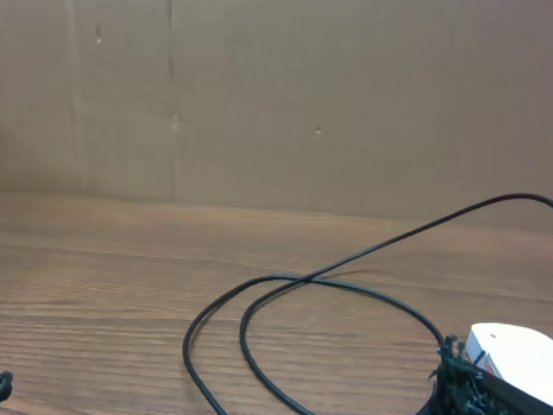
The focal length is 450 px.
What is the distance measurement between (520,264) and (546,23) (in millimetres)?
270

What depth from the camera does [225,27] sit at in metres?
0.56

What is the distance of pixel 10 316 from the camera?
39.1cm

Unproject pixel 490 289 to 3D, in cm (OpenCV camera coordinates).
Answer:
(21.6, 8.4, 49.1)

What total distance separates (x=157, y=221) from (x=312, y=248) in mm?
205

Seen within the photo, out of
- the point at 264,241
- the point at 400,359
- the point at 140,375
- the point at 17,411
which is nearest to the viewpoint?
the point at 17,411

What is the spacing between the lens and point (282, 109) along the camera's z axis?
0.60m

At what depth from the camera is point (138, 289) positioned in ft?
1.46

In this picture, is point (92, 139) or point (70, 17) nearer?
point (70, 17)

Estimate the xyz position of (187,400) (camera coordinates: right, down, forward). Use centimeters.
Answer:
(-6.5, 14.1, 32.3)

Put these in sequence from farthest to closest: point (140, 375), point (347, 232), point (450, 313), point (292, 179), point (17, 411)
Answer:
point (292, 179), point (347, 232), point (450, 313), point (140, 375), point (17, 411)

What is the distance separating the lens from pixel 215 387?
1.106 ft

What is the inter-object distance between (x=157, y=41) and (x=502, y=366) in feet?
1.67

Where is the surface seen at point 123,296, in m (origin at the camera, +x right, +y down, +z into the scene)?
(-0.151, 0.088, 0.432)

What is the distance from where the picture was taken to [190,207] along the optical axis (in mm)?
636

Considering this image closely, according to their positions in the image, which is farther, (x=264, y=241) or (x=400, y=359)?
(x=264, y=241)

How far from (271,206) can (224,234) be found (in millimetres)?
104

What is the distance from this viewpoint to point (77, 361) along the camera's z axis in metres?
0.35

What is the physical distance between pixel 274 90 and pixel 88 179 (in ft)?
0.99

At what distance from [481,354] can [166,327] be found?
25.4 cm

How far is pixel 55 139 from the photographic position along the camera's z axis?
2.063ft

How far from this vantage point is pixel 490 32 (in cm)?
55.0
